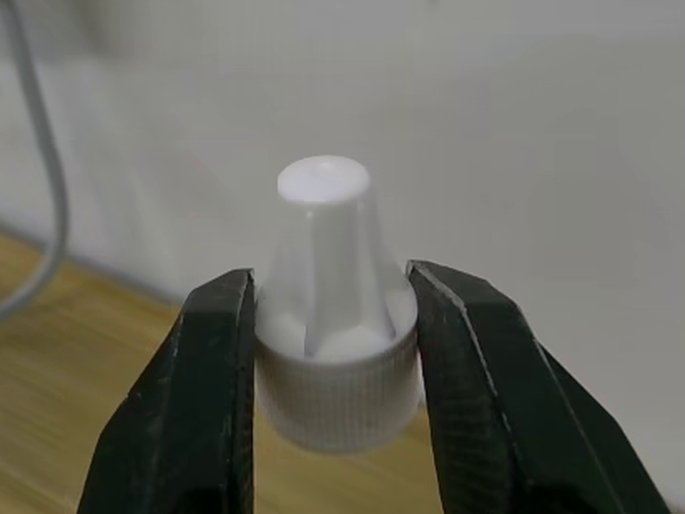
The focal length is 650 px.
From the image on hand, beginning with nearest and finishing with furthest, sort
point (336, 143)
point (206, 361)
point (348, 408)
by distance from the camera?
1. point (206, 361)
2. point (348, 408)
3. point (336, 143)

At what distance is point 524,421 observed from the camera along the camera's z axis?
6.6 centimetres

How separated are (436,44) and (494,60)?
0.017 meters

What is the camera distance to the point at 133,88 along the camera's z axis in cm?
24.4

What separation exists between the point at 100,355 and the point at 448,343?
22.7 centimetres

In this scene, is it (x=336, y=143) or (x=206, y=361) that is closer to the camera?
(x=206, y=361)

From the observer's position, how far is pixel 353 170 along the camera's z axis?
0.283ft

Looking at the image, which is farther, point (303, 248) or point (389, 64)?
point (389, 64)

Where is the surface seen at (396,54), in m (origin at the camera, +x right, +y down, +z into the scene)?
(0.016, -0.060, 0.192)

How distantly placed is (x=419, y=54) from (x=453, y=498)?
13.9 cm

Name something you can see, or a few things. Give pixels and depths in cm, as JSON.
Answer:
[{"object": "white cap", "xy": [321, 220], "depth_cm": 8.3}]

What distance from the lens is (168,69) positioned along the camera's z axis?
23.0 cm

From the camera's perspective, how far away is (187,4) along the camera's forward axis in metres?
0.208

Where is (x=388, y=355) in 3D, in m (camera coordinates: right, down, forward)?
(0.006, 0.013, 0.090)

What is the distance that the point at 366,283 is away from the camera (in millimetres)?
89

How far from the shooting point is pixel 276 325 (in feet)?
0.301

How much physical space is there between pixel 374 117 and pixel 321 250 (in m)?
0.133

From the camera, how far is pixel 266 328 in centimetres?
9.2
